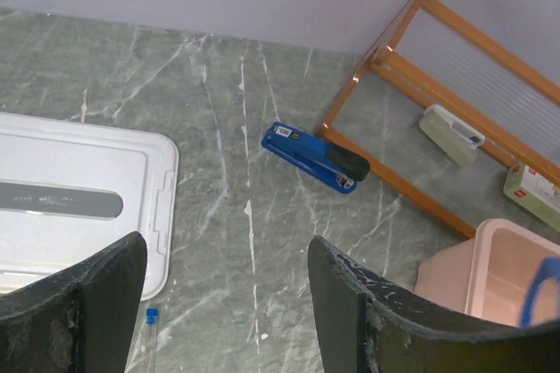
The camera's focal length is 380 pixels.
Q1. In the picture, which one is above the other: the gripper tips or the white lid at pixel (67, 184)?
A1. In the picture, the white lid at pixel (67, 184) is above the gripper tips.

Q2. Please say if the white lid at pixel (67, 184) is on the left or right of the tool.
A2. Left, no doubt.

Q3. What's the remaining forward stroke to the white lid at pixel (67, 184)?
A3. I'd say 21.8cm.

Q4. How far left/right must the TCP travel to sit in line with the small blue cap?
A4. Estimate: 9.8cm to the left.

